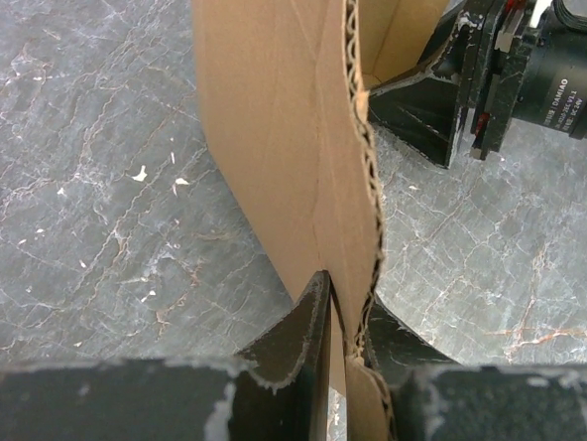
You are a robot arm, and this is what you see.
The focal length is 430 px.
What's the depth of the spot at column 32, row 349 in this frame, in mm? ~254 millimeters.
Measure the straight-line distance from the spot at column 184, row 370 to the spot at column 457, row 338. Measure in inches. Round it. ~11 inches.
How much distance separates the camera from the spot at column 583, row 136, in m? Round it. ~0.21 meters.
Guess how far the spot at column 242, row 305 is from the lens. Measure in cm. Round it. ~27 centimeters.
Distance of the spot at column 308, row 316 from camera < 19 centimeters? Yes.
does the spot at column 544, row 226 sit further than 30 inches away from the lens No.
